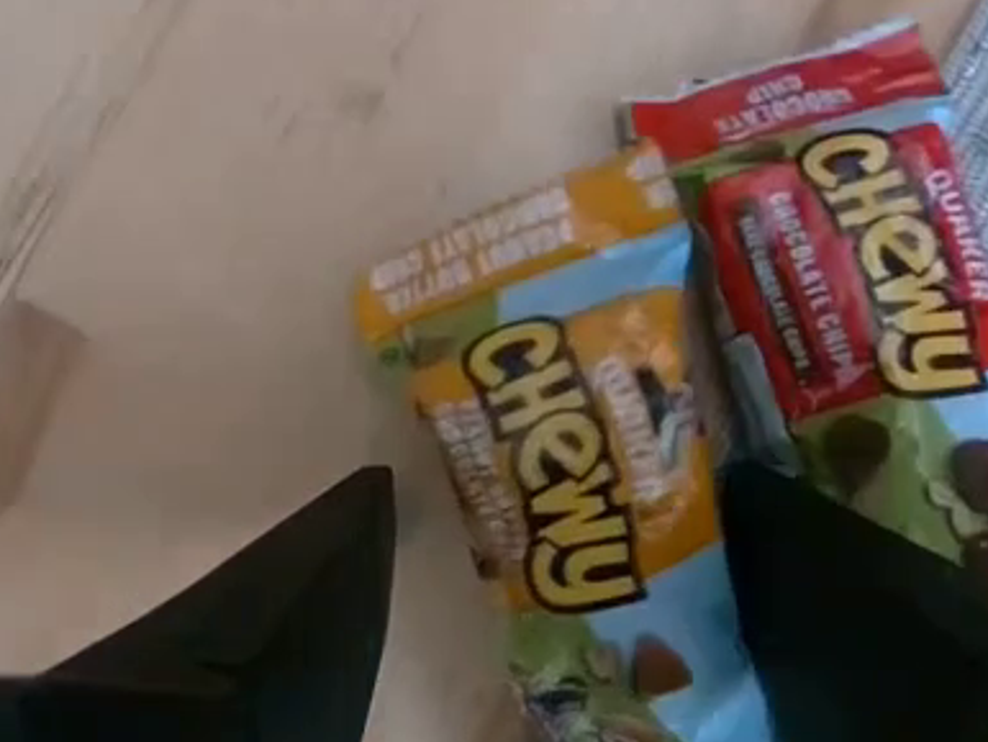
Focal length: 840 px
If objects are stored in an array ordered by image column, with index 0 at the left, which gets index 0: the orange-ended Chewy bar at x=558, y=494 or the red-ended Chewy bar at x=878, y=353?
the orange-ended Chewy bar
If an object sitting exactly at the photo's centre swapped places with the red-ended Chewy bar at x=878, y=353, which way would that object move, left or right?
right
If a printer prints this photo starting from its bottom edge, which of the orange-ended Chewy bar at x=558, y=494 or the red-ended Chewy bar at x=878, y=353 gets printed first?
the orange-ended Chewy bar
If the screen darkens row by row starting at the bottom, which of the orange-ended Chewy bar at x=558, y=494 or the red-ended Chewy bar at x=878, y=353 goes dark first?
the orange-ended Chewy bar
